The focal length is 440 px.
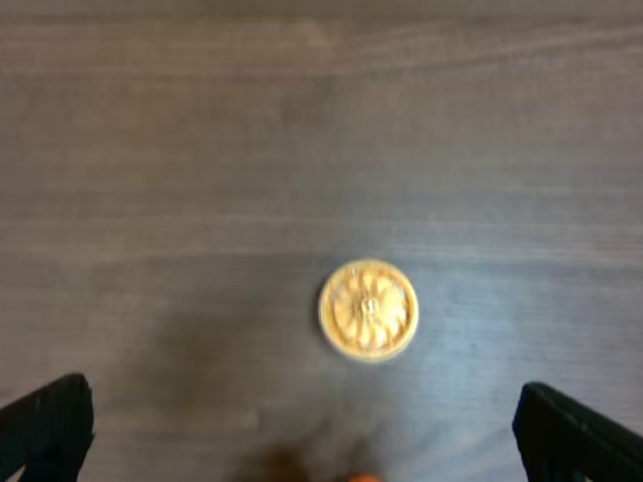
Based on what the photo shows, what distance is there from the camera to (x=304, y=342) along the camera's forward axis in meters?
0.248

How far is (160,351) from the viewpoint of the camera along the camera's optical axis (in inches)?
9.85

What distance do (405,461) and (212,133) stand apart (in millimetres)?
226

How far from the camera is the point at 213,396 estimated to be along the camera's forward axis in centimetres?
24.3

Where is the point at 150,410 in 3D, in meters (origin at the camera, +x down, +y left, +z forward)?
(0.096, 0.097, 0.242)

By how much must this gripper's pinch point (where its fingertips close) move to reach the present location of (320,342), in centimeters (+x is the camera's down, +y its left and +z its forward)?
(2.4, -0.3, 15.3)

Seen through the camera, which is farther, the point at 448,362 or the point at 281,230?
the point at 281,230

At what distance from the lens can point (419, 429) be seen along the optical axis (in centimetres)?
23.5

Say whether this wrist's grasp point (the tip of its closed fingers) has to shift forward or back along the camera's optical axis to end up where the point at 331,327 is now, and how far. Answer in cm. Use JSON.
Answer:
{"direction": "forward", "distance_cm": 14.3}

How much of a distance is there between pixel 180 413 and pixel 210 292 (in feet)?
0.228

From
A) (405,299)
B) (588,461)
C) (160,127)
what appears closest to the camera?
(588,461)

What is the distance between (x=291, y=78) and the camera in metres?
0.289

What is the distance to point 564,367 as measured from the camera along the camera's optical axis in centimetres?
23.9

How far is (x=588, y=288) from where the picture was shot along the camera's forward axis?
0.816 feet

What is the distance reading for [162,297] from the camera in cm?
25.8

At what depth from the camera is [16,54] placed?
0.303 meters

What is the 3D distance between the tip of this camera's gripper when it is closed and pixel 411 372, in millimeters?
161

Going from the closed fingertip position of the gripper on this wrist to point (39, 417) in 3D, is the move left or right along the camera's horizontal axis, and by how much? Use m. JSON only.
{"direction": "left", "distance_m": 0.046}

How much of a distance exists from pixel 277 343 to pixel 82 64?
9.34 inches

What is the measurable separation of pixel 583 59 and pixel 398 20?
0.121 metres

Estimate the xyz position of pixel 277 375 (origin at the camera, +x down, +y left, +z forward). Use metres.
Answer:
(0.076, 0.025, 0.245)

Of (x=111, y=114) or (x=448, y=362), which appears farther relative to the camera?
(x=111, y=114)

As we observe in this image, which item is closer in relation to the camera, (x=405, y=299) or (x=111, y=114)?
(x=405, y=299)

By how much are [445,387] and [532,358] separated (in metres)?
0.051

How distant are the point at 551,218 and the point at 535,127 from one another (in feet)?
0.194

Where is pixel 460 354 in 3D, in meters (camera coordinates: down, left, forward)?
(0.063, -0.077, 0.243)

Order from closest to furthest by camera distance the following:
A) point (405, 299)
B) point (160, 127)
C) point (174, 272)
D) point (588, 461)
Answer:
1. point (588, 461)
2. point (405, 299)
3. point (174, 272)
4. point (160, 127)
